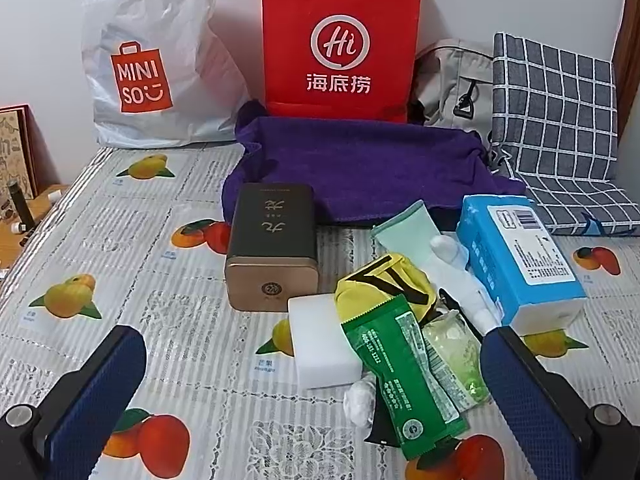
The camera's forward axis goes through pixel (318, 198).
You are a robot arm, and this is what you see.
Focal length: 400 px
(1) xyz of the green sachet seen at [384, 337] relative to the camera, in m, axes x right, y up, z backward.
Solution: (0.053, -0.093, -0.291)
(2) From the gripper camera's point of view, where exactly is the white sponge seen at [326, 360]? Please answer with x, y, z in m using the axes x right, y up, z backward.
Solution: (0.009, -0.110, -0.290)
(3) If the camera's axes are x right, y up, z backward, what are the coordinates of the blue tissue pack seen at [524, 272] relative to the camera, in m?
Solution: (0.198, -0.054, -0.337)
